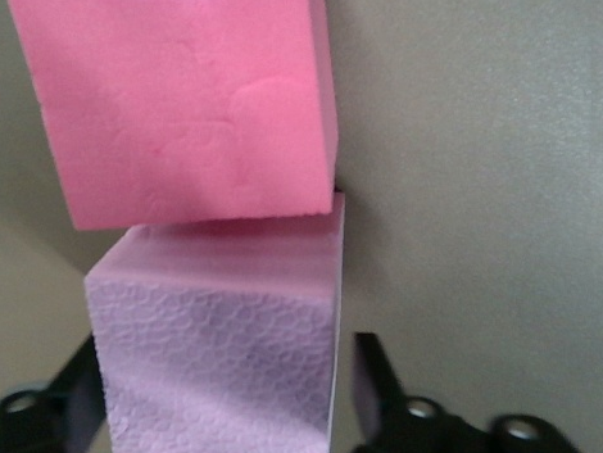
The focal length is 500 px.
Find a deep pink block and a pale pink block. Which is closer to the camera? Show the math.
Deep pink block: pixel (175, 71), depth: about 9.5 cm
Pale pink block: pixel (218, 366), depth: about 11.6 cm
Depths: 9.5 < 11.6
Closer to the camera: deep pink block
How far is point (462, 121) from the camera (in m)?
0.149
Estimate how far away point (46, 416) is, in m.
0.106
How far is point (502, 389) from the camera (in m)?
0.179
